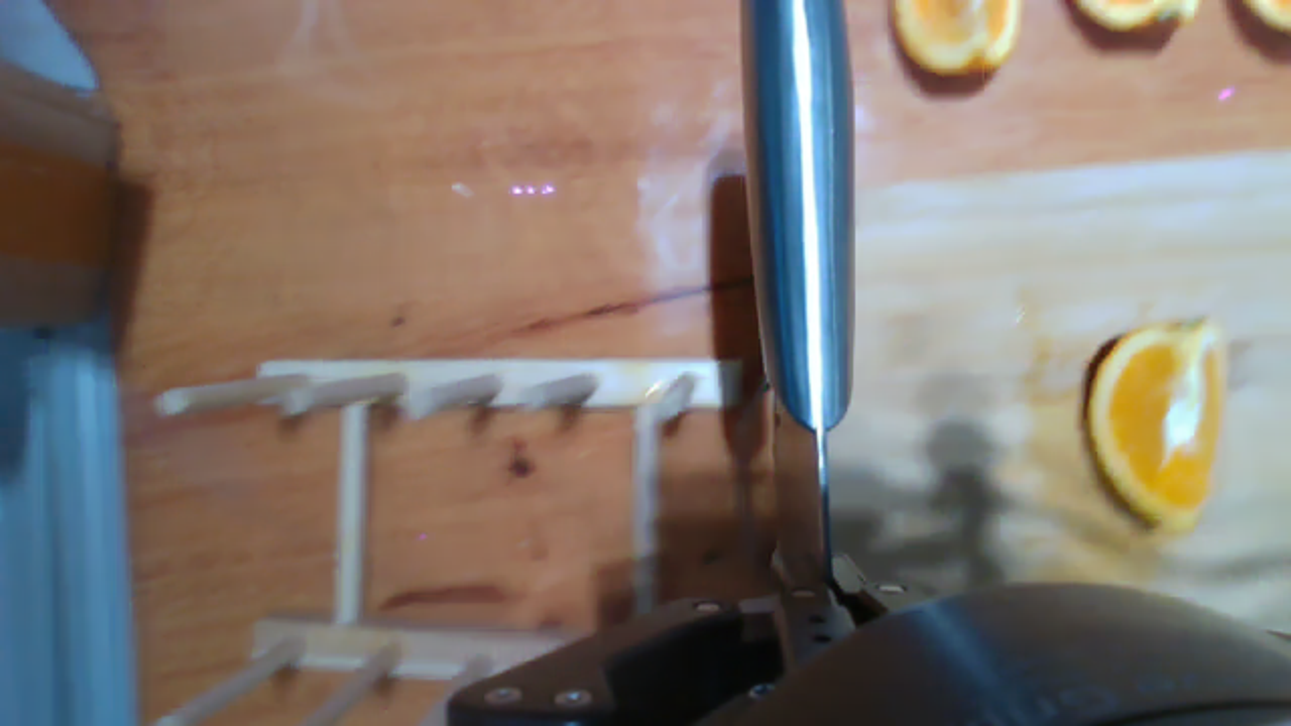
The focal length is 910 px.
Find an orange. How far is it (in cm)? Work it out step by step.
Pixel: (1154, 412)
Edge pixels: (1156, 325), (1156, 525)
Apparent size = 525 - 325 = 200 px
Real size ≈ 7.6 cm
Distance from the camera = focal length × real size / apparent size = 910 × 7.6 / 200 = 34.6 cm
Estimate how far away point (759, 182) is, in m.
0.208
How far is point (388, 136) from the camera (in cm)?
41.7
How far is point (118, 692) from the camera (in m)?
0.436
